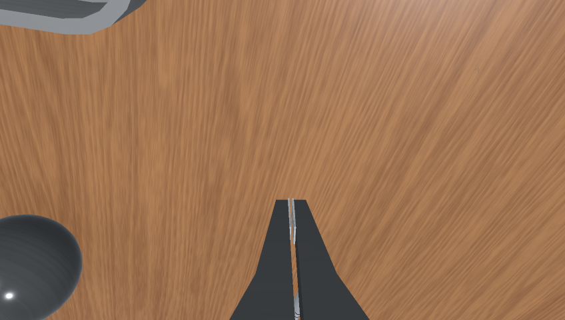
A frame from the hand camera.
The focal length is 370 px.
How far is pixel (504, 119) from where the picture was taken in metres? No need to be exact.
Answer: approx. 0.15 meters
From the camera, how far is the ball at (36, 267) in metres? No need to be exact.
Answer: approx. 0.18 meters
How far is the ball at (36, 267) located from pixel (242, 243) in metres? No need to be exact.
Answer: approx. 0.10 meters
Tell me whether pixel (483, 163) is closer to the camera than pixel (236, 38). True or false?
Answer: false
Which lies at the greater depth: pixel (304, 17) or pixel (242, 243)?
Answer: pixel (242, 243)
